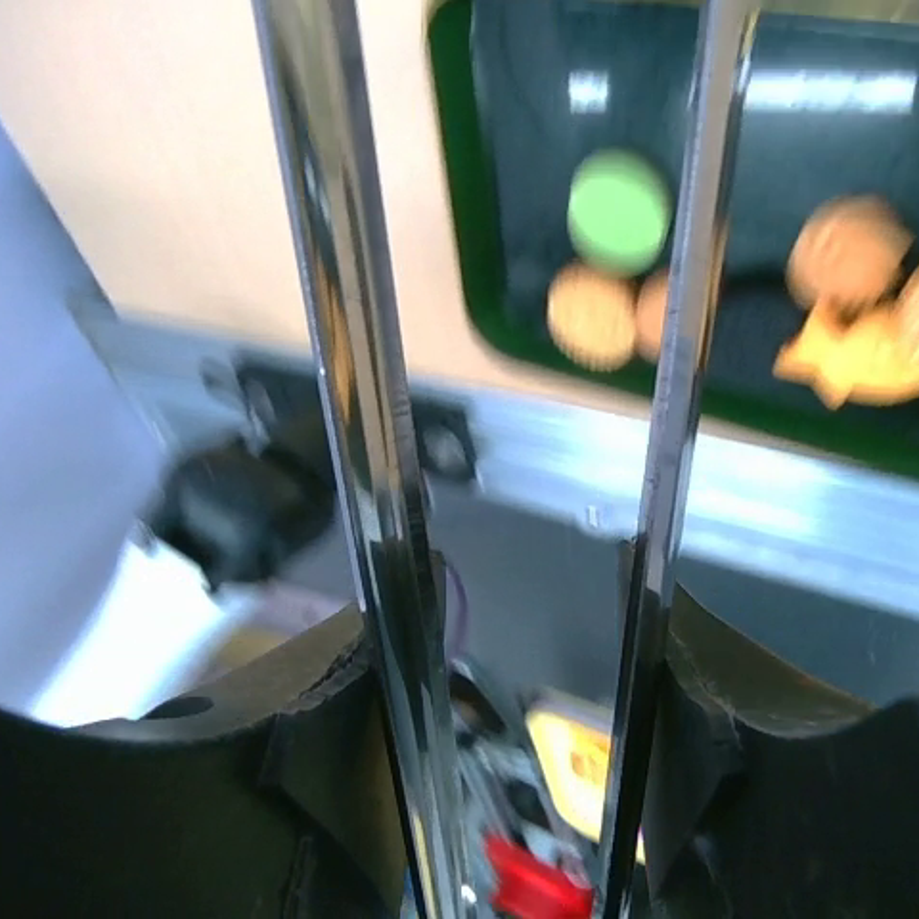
Which lateral direction increases the gripper's distance from the green cookie at pixel (619, 215)?
left
What displacement of the green cookie at pixel (619, 215), in camera-frame left/right, up/down and forward/back, would make it coincide with the orange cookie at pixel (588, 316)? In millimeters, please.
left by 11 millimeters, then down by 35 millimeters, then forward by 38 millimeters
